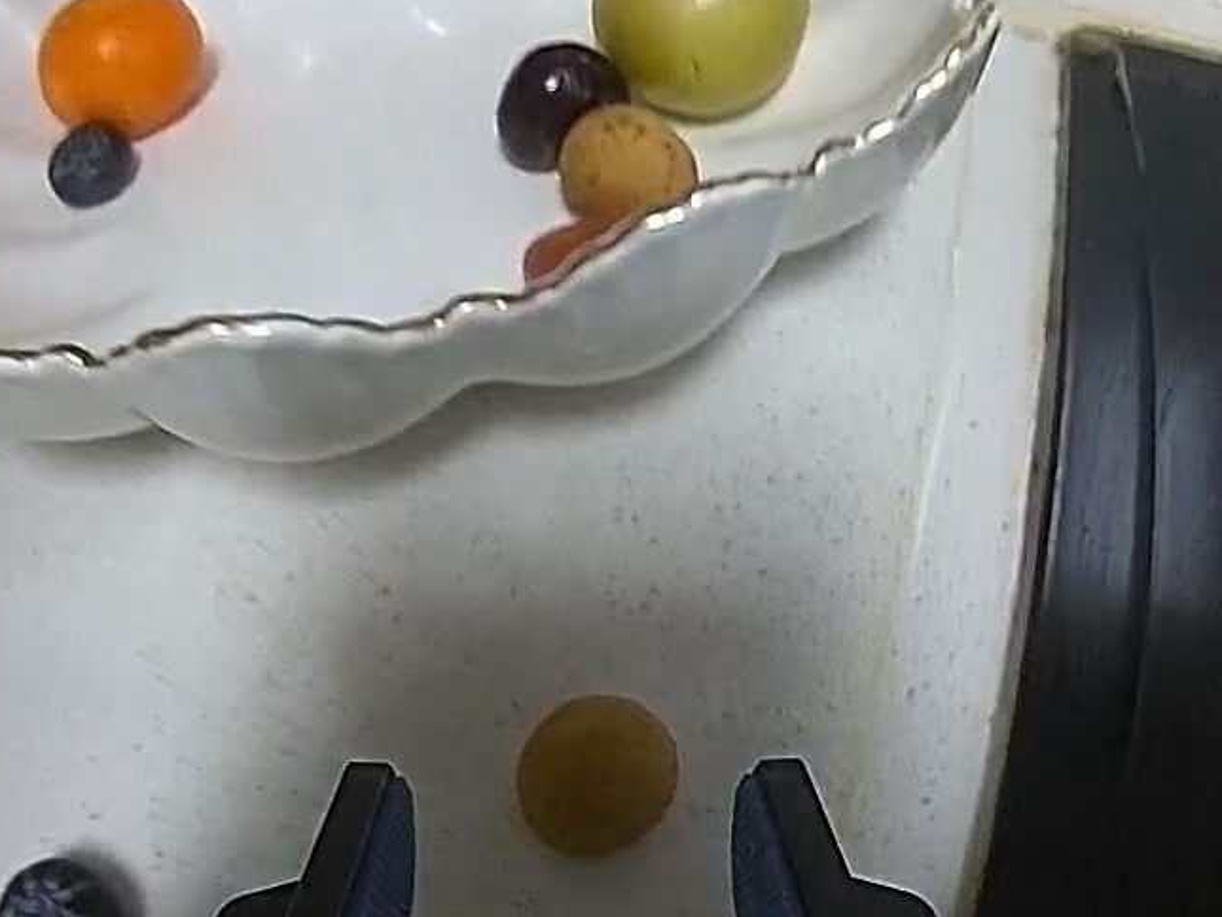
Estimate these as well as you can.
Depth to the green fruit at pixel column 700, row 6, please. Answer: 227 mm
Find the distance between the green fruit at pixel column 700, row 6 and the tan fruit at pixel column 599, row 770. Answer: 156 mm
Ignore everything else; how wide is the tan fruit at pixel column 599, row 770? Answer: 24 mm
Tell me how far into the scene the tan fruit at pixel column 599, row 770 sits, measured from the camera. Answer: 155 mm
